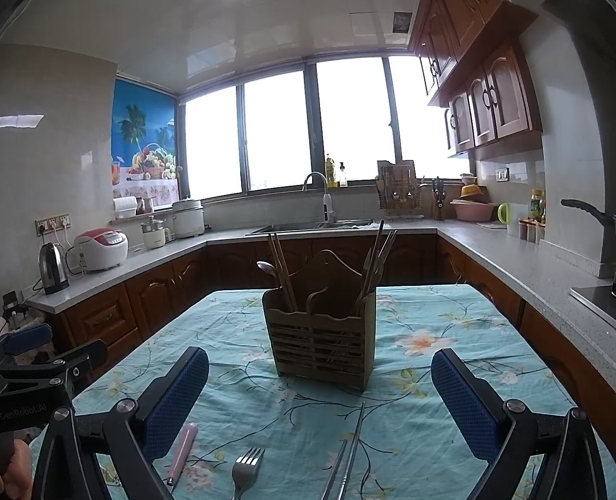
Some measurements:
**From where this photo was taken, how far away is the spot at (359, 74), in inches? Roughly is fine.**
74 in

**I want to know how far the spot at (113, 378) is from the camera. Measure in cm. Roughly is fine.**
32 cm

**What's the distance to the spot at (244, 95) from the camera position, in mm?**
2073 mm

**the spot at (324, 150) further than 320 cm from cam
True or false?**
false

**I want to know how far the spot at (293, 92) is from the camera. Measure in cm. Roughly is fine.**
201 cm

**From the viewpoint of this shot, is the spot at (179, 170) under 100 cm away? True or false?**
false

